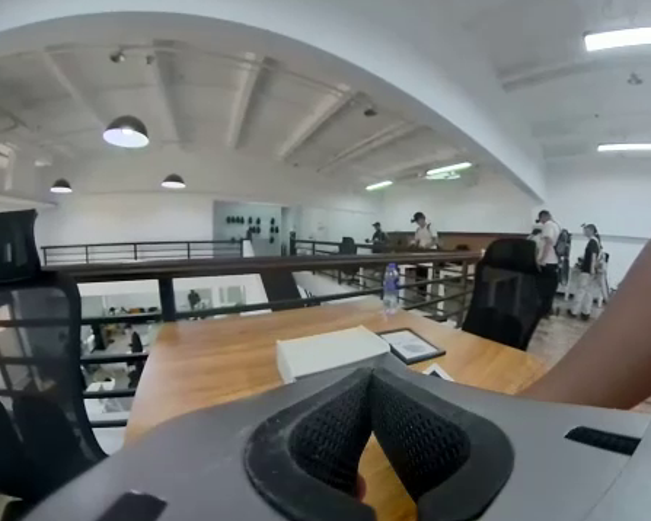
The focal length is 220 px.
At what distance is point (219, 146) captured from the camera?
5.133 meters

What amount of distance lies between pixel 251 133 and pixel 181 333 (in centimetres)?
547.0

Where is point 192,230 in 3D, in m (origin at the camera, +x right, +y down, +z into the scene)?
(-3.344, -0.737, 5.274)

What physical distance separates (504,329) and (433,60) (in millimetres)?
2176

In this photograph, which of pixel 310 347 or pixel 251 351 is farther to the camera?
pixel 251 351

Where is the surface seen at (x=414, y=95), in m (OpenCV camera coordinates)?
(0.598, -1.210, 1.288)

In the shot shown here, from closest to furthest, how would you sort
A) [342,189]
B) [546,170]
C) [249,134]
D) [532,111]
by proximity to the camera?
[532,111]
[546,170]
[249,134]
[342,189]

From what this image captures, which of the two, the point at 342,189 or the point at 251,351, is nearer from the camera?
the point at 251,351

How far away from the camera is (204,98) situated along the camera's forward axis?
3.458 metres

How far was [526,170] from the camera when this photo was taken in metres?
2.472

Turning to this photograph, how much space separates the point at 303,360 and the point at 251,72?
3.900 metres

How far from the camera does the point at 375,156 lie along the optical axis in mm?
5213

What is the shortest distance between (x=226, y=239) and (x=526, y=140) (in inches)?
267.96

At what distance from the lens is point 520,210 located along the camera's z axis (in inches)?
143.89

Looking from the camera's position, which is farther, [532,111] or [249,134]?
[249,134]

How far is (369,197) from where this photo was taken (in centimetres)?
617.8

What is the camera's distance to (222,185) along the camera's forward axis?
5320 millimetres

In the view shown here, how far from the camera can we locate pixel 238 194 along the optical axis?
552.3 cm

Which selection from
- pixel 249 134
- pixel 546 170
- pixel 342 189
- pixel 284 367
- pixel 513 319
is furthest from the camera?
pixel 342 189

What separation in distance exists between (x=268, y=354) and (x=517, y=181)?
388.1cm

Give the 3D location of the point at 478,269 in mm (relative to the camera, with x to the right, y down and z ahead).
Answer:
(926, 59, 1145)

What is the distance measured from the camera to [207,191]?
205.13 inches

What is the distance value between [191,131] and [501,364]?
6.456 m
